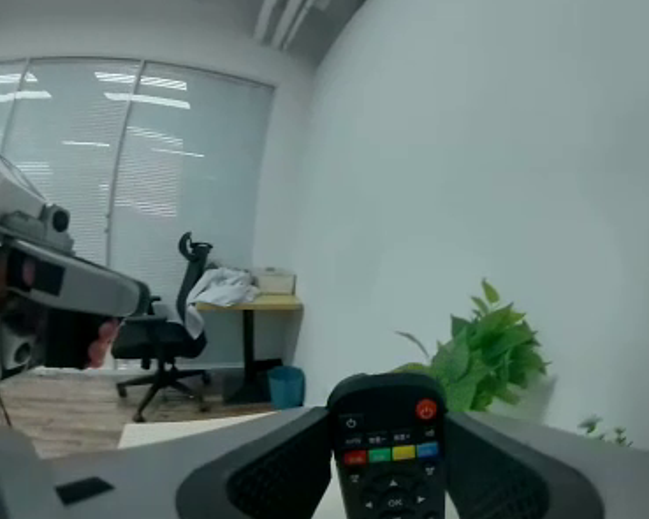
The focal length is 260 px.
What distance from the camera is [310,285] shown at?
1504 mm

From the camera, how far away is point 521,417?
1.093 feet

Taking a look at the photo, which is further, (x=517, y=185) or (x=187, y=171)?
(x=187, y=171)

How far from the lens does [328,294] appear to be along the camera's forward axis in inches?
48.84

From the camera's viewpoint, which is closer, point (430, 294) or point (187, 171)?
point (430, 294)

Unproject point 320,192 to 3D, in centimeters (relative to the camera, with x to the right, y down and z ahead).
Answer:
(-2.4, -36.5, 146.1)

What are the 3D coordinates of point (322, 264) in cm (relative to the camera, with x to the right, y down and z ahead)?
(-1.0, 2.6, 133.5)

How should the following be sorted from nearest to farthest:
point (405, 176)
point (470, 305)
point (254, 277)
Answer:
point (470, 305) < point (405, 176) < point (254, 277)

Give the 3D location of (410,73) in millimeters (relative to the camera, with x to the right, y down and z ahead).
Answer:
(256, -629, 765)

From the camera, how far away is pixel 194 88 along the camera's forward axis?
1.892 m

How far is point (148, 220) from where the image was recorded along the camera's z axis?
186.0 centimetres

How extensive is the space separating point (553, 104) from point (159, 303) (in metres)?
2.332

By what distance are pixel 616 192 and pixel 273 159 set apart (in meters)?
2.150

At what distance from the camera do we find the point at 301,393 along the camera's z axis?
1581 mm

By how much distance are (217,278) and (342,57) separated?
1.546 metres

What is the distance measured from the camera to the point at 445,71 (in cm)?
60.3

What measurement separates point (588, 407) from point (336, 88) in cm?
178.7

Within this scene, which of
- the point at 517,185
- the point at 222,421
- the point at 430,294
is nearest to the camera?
the point at 517,185

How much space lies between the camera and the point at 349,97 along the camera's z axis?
1.250 meters

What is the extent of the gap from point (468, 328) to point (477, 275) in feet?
0.532

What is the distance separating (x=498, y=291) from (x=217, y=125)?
2230mm

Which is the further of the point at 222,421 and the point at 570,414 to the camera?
the point at 222,421

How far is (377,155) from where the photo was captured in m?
0.914
